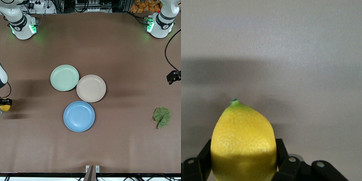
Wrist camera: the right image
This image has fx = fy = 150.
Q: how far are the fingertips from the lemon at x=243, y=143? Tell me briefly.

The separation between the fingertips and the lemon at x=243, y=143 measures 2.0 inches.

